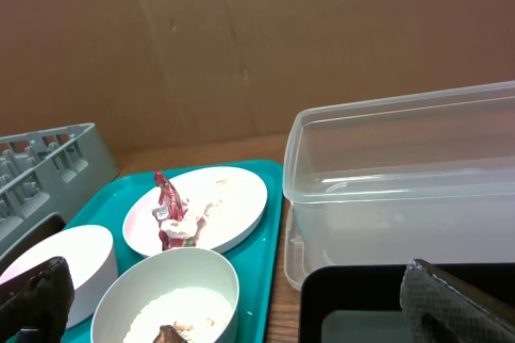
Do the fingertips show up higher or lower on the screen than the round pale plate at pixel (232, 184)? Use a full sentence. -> The fingertips are lower in the camera image.
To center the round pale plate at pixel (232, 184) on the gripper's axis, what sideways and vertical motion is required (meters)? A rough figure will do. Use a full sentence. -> To center the round pale plate at pixel (232, 184) on the tool axis, the gripper moves 0.01 m left and 0.17 m down.
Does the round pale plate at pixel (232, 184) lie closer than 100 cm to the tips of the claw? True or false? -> true
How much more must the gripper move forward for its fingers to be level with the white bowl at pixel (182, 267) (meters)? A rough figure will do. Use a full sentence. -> In the pointing direction, the distance still to close between the jaws and the white bowl at pixel (182, 267) is 0.19 m.
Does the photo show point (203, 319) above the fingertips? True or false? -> False.
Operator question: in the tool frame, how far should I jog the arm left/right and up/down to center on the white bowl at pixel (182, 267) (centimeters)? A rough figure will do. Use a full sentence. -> To line the gripper up with the white bowl at pixel (182, 267) in its own frame, it should move 5 cm left and 17 cm down.
